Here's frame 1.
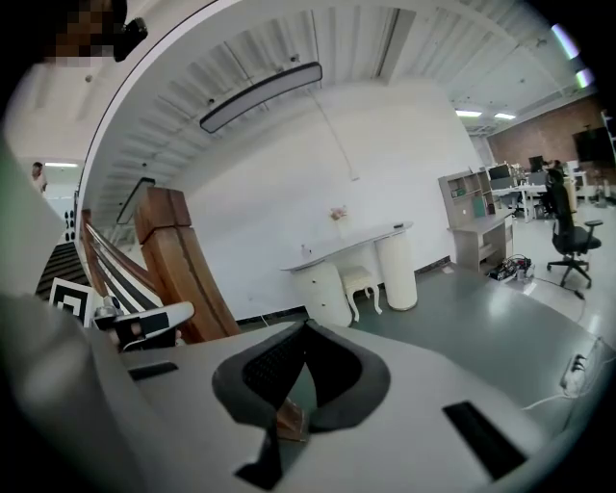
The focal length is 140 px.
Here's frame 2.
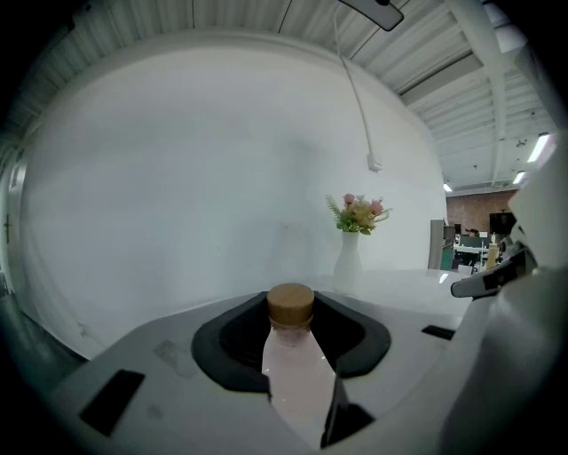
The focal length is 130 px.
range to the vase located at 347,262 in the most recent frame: 1.3 ft
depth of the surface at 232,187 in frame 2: 1.4 ft
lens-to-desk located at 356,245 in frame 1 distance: 3.3 ft
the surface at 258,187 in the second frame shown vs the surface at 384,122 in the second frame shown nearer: the surface at 258,187 in the second frame shown
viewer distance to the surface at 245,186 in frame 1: 5.1 ft
